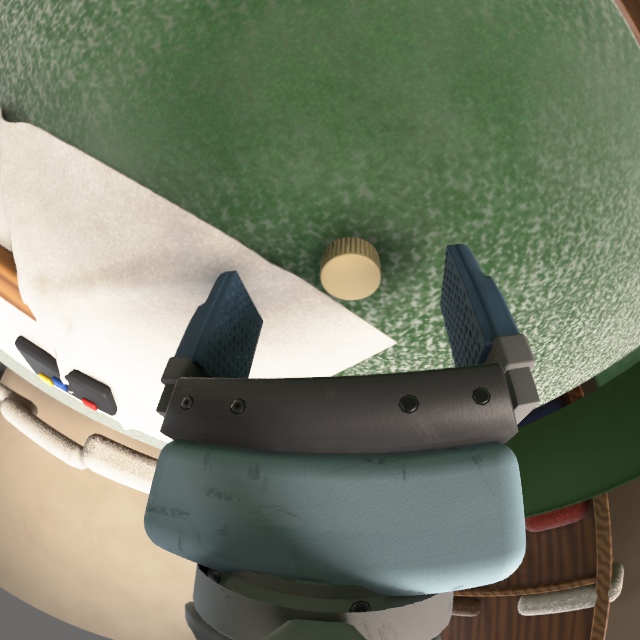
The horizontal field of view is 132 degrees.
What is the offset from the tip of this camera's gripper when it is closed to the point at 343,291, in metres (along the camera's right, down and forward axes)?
(0.002, 0.000, 0.018)

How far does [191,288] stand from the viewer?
17.1 cm

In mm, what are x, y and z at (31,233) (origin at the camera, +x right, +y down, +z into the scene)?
(-228, -68, 126)

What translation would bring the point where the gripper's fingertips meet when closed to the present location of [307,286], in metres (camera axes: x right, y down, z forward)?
(-0.018, -0.005, 0.038)

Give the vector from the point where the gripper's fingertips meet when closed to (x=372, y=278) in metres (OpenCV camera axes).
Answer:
(0.016, -0.006, 0.010)

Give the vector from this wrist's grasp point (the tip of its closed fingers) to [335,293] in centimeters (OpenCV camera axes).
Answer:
(-0.2, 0.1, 2.0)

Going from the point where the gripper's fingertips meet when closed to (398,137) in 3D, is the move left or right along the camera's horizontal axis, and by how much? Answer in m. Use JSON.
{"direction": "right", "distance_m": 0.023}

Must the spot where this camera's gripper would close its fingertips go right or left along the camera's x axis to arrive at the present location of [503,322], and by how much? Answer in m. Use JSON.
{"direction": "right", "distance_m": 0.047}

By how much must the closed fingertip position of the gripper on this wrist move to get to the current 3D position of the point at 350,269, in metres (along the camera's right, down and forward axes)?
(0.004, -0.009, 0.006)

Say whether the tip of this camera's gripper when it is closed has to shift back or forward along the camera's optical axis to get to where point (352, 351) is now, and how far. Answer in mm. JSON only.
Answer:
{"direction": "forward", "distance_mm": 86}

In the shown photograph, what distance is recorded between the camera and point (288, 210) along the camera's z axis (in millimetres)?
131

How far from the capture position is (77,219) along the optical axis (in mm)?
131

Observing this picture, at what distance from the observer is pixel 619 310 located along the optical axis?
148 mm

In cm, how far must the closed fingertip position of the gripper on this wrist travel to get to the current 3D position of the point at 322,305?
5.0

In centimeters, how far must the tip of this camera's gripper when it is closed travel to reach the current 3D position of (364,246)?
2.5

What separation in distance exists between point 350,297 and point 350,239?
0.03 m

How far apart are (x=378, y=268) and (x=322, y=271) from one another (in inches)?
1.11

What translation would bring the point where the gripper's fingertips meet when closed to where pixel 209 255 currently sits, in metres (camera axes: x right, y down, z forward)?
(-0.076, -0.022, 0.023)

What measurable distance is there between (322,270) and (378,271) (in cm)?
2.8

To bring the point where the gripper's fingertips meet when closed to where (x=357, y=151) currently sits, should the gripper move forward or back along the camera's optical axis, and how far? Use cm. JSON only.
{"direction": "back", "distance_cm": 2.5}
